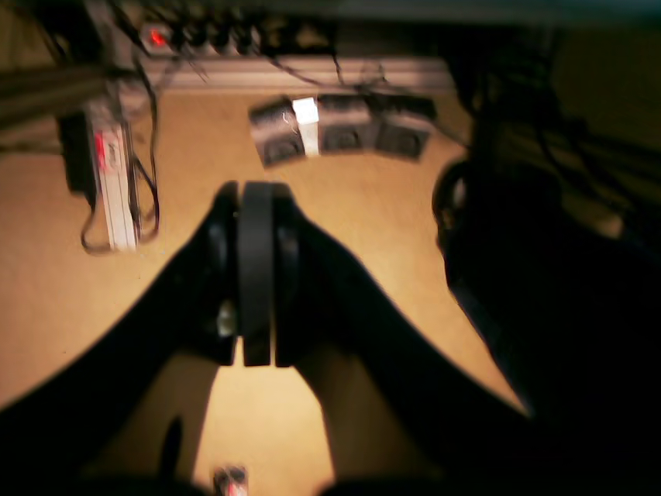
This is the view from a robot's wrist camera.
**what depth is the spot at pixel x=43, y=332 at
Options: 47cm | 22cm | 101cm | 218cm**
47cm

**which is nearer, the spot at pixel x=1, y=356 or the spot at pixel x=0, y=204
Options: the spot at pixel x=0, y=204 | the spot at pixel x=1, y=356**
the spot at pixel x=0, y=204

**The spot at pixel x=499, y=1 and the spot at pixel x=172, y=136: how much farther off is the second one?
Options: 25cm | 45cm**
25cm

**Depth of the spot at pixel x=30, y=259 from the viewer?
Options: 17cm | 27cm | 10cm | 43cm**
43cm

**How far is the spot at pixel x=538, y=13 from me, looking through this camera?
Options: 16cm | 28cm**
16cm

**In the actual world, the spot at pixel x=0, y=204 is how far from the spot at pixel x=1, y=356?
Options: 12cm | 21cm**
21cm

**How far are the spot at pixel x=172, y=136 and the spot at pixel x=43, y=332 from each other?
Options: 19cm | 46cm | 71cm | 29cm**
29cm

